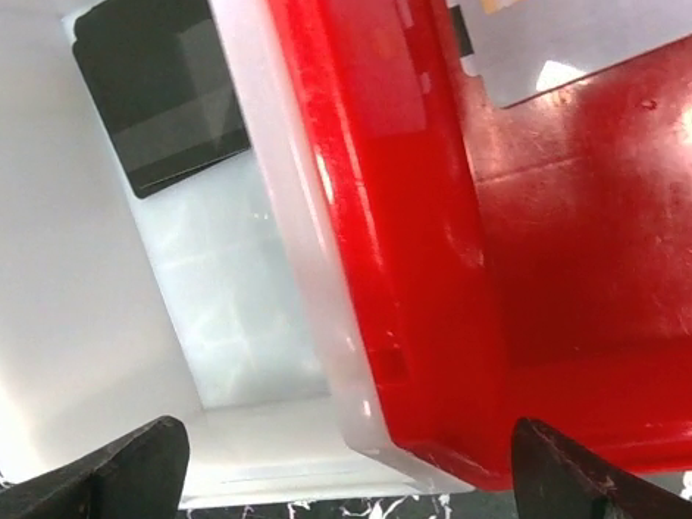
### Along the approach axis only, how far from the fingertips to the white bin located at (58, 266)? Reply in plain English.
In the gripper's forward direction, the gap from the tips to the white bin located at (58, 266) measures 6.3 centimeters.

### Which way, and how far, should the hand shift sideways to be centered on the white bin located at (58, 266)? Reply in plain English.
I need to move sideways to line up with the white bin located at (58, 266), and the move is 8.8 centimeters left.

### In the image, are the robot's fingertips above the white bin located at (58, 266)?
No.

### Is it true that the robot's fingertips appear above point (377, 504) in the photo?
Yes.

